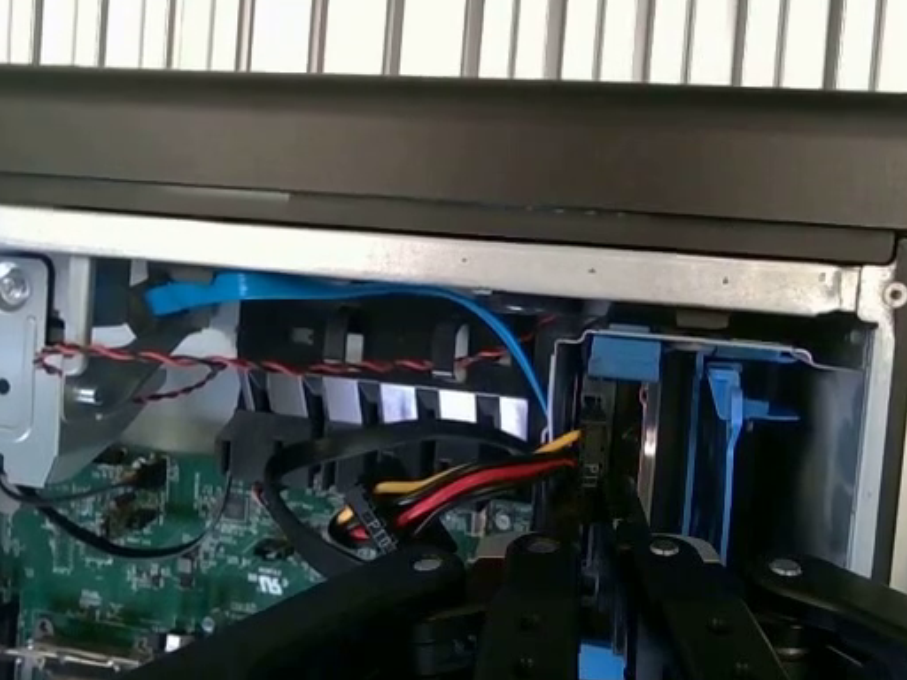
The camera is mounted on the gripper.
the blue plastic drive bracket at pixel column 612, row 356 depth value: 16.2 centimetres.
